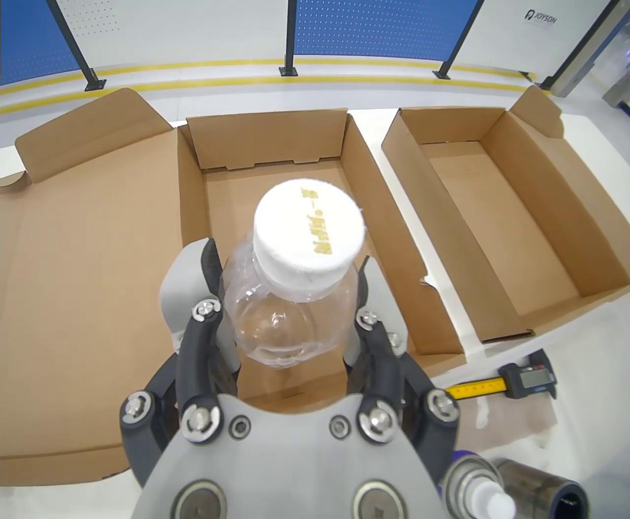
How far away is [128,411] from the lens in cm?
6.8

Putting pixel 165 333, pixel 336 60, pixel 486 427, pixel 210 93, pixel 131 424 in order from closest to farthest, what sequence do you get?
pixel 131 424 → pixel 165 333 → pixel 486 427 → pixel 210 93 → pixel 336 60

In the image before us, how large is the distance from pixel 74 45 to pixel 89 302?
235.5 centimetres

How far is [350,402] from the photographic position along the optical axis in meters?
0.065

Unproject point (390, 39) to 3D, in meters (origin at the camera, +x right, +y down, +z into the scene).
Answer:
(0.760, -1.839, 1.821)

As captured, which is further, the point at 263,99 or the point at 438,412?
the point at 263,99

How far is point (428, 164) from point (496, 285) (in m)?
0.160

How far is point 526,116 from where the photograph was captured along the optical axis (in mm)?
381

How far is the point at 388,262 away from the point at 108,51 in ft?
7.945

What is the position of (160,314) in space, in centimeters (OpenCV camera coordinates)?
(-11.1, 4.2, 18.7)

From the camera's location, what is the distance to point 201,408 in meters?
0.061

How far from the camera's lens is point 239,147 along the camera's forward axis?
306 millimetres

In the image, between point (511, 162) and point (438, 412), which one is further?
point (511, 162)

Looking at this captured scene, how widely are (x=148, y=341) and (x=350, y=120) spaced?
1.110ft

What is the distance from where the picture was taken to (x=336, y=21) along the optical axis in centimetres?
163.2

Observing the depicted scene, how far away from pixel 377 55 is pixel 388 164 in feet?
7.638

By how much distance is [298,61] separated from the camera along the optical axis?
6.225ft

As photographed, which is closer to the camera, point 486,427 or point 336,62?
point 486,427

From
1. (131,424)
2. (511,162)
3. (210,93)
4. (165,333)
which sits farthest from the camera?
(210,93)

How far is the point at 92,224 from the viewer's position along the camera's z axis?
232mm

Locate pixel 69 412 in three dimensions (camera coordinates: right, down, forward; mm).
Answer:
(-181, 119, 170)

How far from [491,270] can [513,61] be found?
3539 mm

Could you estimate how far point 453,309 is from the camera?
28.0cm
